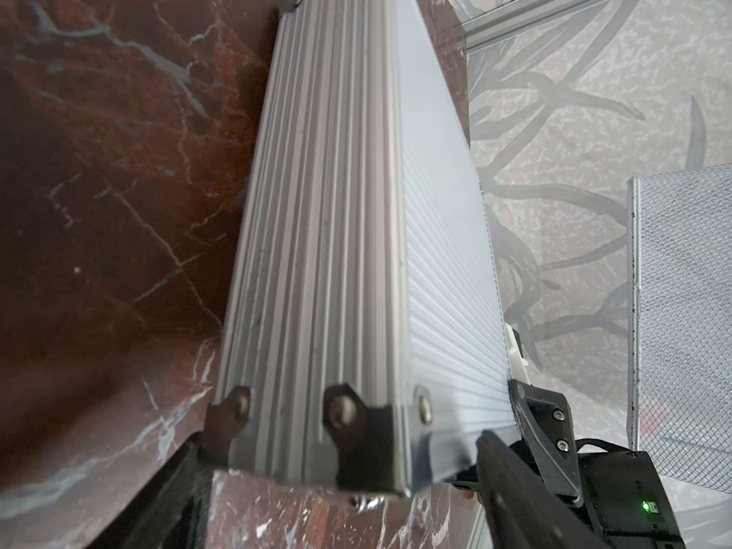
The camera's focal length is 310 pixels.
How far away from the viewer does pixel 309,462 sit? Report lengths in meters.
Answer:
0.07 m
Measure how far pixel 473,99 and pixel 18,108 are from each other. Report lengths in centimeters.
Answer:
59 cm
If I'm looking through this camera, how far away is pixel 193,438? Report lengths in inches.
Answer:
4 in
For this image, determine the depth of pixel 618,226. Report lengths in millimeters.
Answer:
462 mm
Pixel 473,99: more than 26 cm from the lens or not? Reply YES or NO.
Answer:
YES
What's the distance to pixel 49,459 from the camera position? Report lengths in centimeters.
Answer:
9 cm
